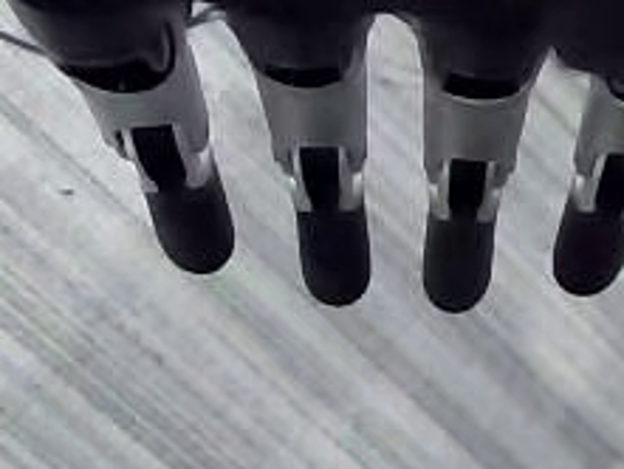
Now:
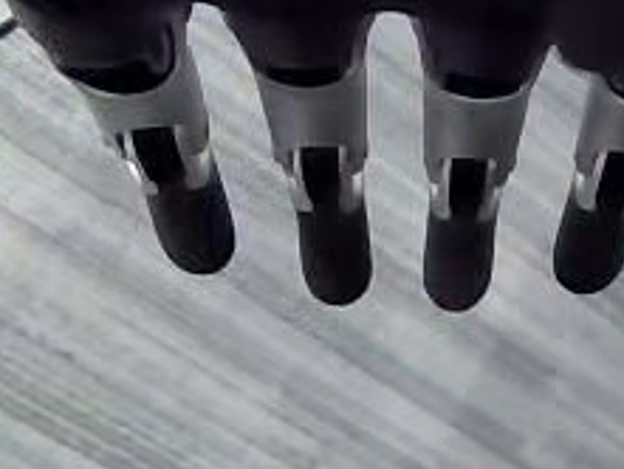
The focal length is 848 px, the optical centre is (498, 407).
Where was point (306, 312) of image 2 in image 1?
[385, 352]
